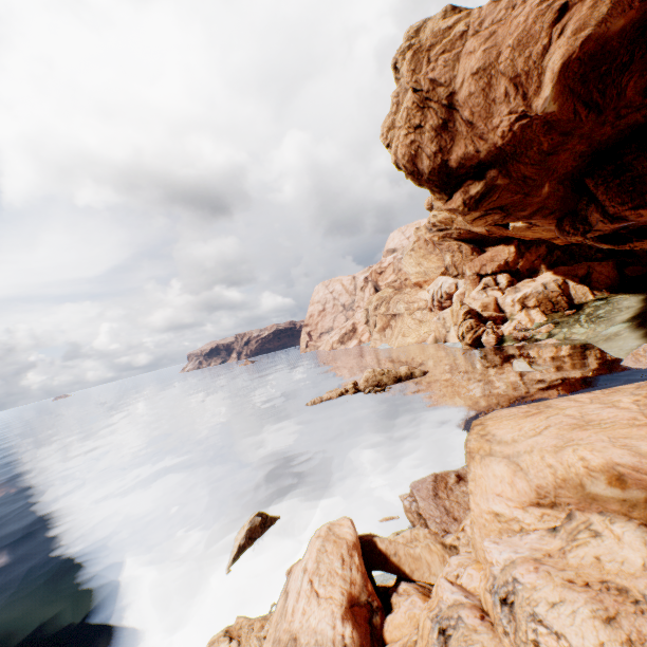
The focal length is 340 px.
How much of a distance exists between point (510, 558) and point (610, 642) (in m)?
1.44

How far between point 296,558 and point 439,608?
13.3m

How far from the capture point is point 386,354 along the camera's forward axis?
2941 inches

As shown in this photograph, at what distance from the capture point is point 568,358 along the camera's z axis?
37597 millimetres

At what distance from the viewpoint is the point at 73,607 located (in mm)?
16831

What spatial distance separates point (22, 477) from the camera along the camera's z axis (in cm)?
4649

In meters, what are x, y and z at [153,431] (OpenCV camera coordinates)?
(-27.56, 17.64, 54.82)

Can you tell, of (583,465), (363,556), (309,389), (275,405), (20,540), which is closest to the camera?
(583,465)

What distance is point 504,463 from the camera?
6035mm

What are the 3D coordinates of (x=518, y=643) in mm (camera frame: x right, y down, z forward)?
(2368, 3884, 4098)

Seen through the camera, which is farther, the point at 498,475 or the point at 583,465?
the point at 498,475

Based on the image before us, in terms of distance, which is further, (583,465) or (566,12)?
(566,12)

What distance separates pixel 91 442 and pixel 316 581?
68169mm

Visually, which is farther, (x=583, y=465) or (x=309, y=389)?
(x=309, y=389)

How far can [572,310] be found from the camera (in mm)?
52058

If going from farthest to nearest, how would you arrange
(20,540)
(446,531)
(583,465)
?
(20,540) → (446,531) → (583,465)

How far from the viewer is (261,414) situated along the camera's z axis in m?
47.7

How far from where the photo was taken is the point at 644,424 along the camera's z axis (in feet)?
16.5

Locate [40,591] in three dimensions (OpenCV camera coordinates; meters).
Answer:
(-15.81, 15.00, 18.82)

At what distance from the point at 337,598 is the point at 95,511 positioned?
31.0 metres

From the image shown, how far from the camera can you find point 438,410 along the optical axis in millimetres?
31610

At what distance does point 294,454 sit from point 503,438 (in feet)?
84.9

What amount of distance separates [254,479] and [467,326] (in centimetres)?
4324
